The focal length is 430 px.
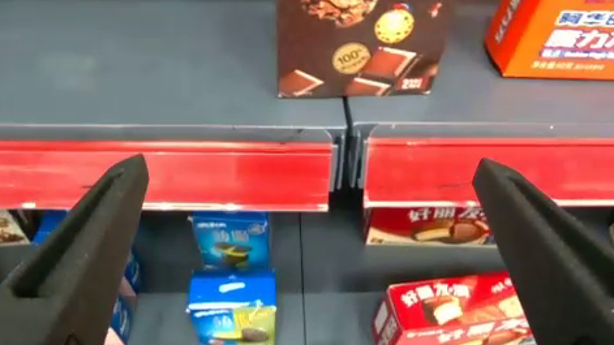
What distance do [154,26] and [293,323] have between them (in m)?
0.386

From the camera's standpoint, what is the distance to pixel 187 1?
308 mm

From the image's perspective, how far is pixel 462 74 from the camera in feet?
0.845

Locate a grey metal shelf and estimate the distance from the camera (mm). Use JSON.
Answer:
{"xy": [64, 67], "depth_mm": 256}

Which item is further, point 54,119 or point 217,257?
point 217,257

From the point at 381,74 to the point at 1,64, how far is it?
0.232 meters

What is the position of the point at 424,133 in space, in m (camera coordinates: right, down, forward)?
(0.062, -0.021, 0.230)

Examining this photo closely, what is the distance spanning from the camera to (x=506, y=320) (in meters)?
0.450

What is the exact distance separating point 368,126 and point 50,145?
16.8 centimetres

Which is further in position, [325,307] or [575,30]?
[325,307]

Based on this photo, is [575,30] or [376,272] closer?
[575,30]

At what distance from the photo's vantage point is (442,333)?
0.449 m

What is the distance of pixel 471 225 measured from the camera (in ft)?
1.880

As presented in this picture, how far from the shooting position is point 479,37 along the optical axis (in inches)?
11.27

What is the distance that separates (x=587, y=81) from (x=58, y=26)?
339mm

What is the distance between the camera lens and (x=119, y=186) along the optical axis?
0.102 m

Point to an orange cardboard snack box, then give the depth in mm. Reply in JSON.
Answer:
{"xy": [599, 14], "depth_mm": 227}

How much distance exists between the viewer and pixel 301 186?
232 millimetres

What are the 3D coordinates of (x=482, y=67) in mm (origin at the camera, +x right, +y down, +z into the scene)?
(105, -63, 263)
